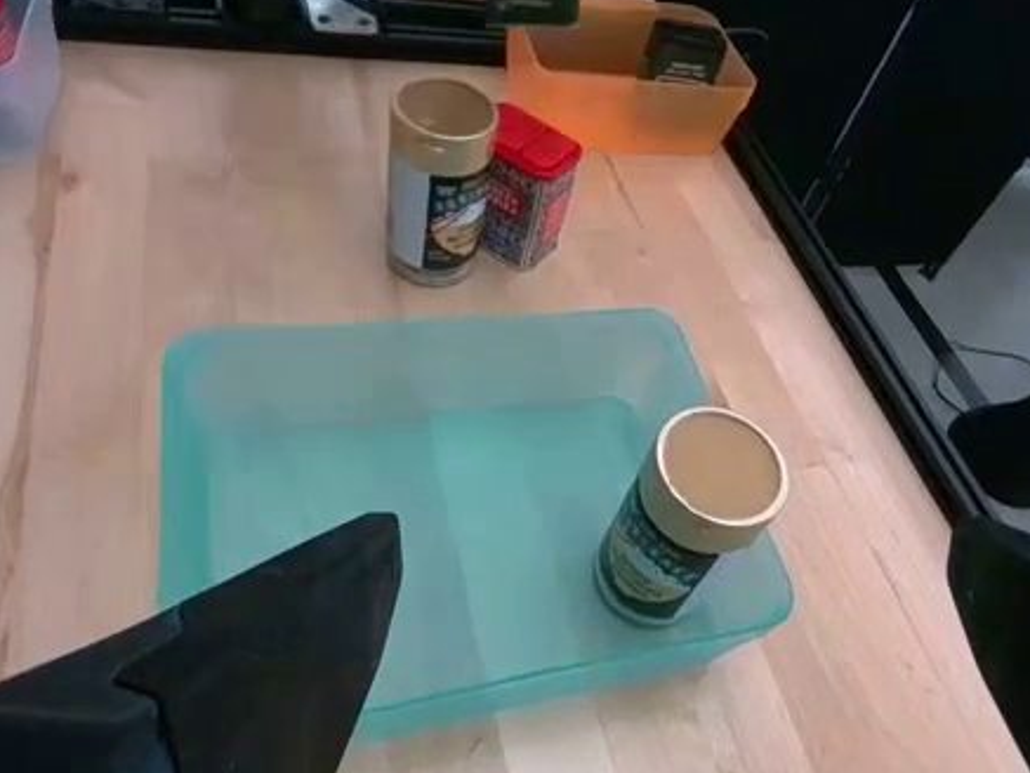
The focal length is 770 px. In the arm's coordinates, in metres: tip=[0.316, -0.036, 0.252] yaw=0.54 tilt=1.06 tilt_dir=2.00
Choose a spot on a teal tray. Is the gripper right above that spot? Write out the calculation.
Teal tray: at (465, 423)
Going straight down, the gripper lands: below the picture
Gap right in the picture ≈ -0.041 m
Gap up in the picture ≈ 0.211 m
Picture right, in the arm's axes = (cos(yaw), sin(yaw)) = (cos(0.54), sin(0.54)) = (0.858, 0.514)
Picture up, in the arm's axes = (-sin(yaw), cos(yaw)) = (-0.514, 0.858)
Move = gap right × picture right + gap up × picture up = -0.041 × (0.858, 0.514) + 0.211 × (-0.514, 0.858) = (-0.144, 0.160) m
Target = tip + move = (0.316, -0.036) + (-0.144, 0.160) = (0.172, 0.124) m
Distance to move = √((-0.144)² + 0.160²) = 0.215 m
Lined up (within 0.02 m)? 0.215 ≥ 0.02, so no
